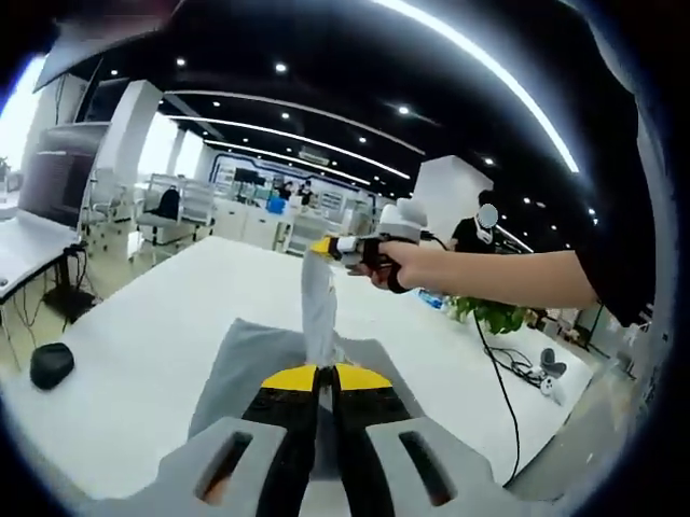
Input: Guess how far point (x=250, y=249) is from the lens. I need it in meters.
Output: 1.06
Input: What's the z-distance of point (x=386, y=151) from the camera (meters)?
Output: 4.70
Input: How far away does point (x=303, y=150) sit from the point where this was shot (meters)?
Output: 5.32
Input: What distance separates point (x=303, y=150) from point (x=229, y=226) (meters)?
Output: 3.63
Input: Work out how far point (x=193, y=329) is from the camera's viewpoint. I need it in meters.
Output: 0.37
Input: Which is the more distant of point (x=316, y=203) and point (x=509, y=149)?
Output: point (x=316, y=203)
Input: Estimate the real-world distance between point (x=509, y=149) and point (x=250, y=249). I need it in meters.
Output: 3.81
